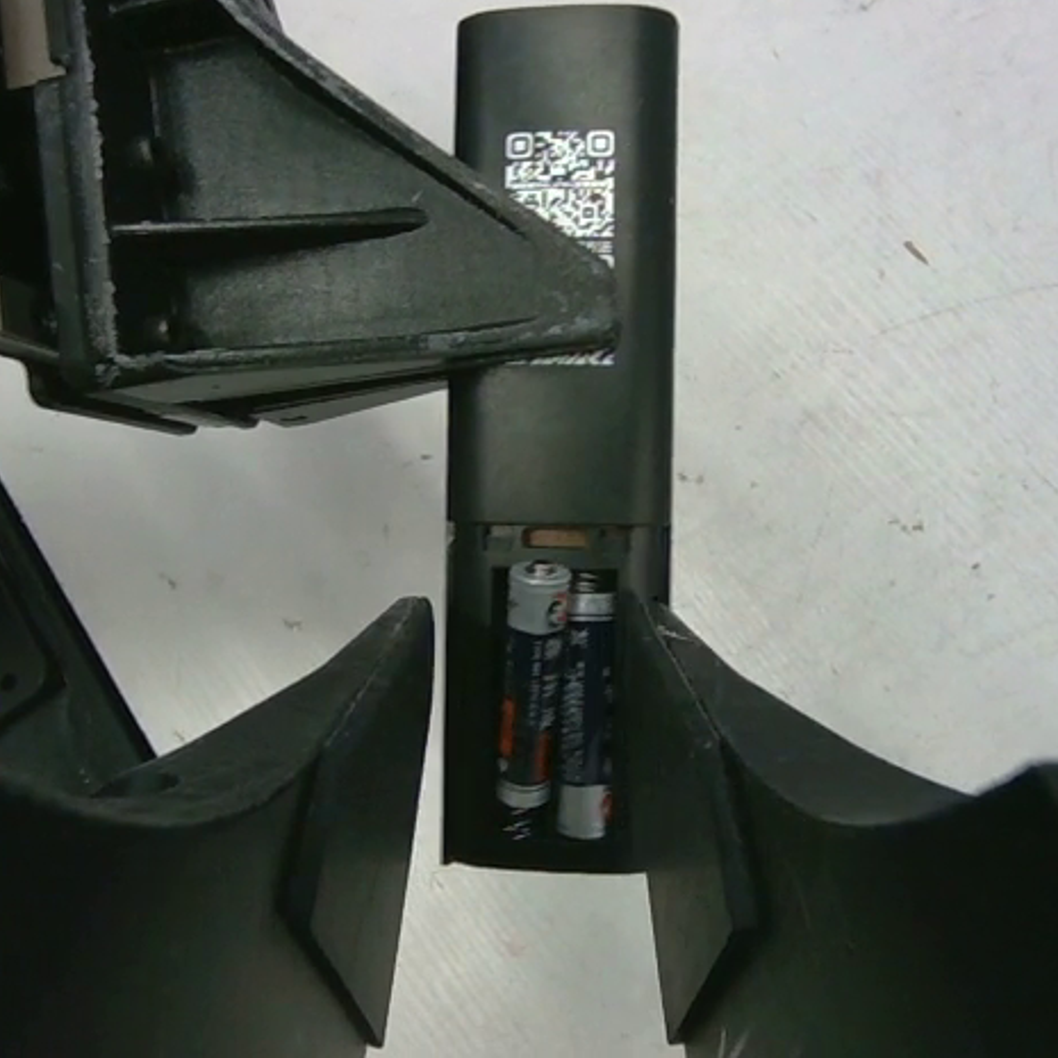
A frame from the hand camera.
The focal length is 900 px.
Next: overall length of the battery at <535, 581>.
A: 0.025 m B: 0.087 m C: 0.046 m
Answer: C
Along the viewing direction, how far away is the battery at <535, 581>?
A: 0.290 m B: 0.148 m
Answer: B
